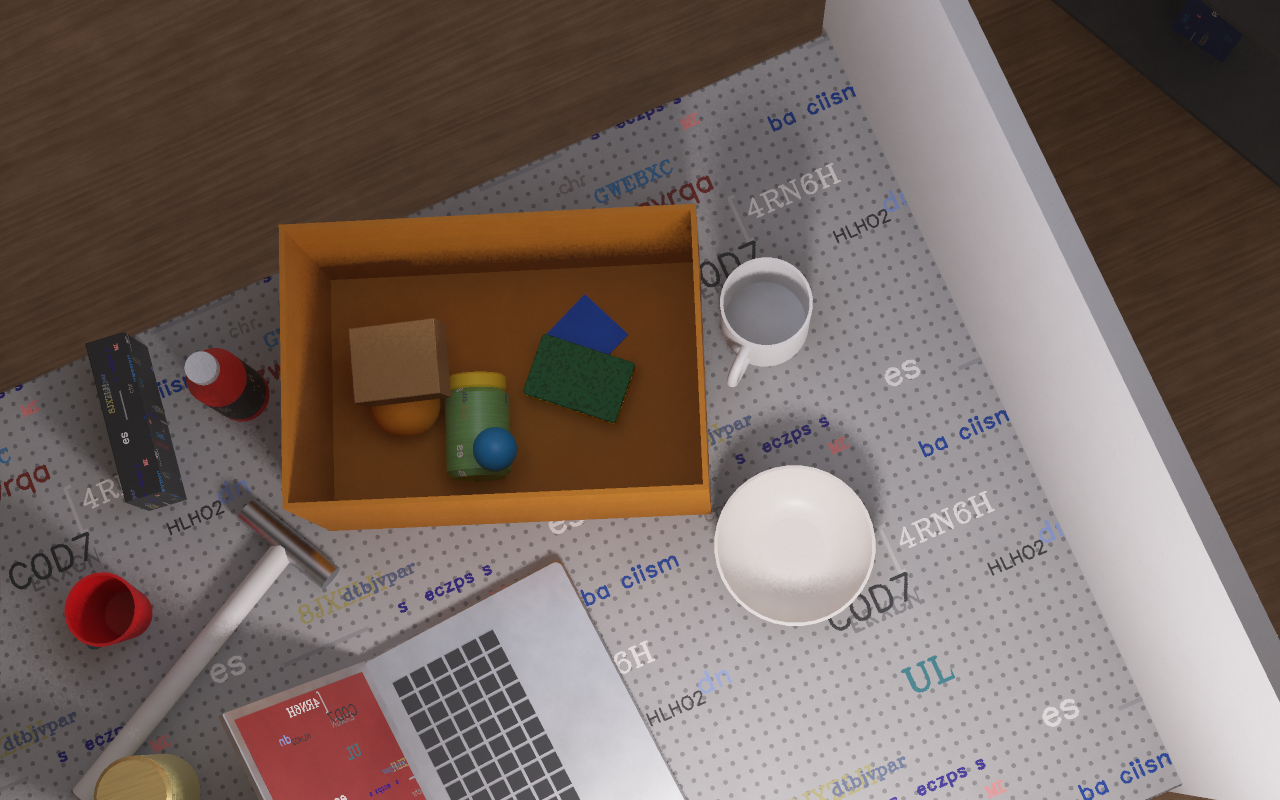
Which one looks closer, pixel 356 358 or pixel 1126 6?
pixel 356 358

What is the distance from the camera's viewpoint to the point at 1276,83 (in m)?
2.715

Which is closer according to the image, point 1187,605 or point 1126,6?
point 1187,605

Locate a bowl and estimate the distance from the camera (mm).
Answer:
(794, 545), 2007 mm

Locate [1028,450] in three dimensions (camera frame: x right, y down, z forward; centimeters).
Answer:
(38.0, 4.9, 199.7)

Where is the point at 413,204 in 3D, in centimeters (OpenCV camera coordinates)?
(-30.6, -26.4, 275.4)

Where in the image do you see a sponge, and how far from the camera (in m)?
(579, 380), 2.010 m

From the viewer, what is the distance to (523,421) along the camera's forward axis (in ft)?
6.690

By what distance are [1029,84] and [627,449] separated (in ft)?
3.308

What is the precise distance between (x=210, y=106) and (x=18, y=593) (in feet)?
3.142

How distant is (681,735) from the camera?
198.8cm

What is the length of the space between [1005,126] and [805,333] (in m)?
0.463

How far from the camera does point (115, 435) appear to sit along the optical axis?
197.4 centimetres

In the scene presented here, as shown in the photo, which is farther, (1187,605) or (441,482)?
(441,482)

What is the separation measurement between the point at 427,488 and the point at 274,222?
84.5 centimetres

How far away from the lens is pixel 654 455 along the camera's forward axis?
2.028 metres

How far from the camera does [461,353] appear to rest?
205.3 cm

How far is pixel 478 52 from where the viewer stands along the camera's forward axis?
2.783 meters

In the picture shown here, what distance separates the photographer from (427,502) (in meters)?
1.813
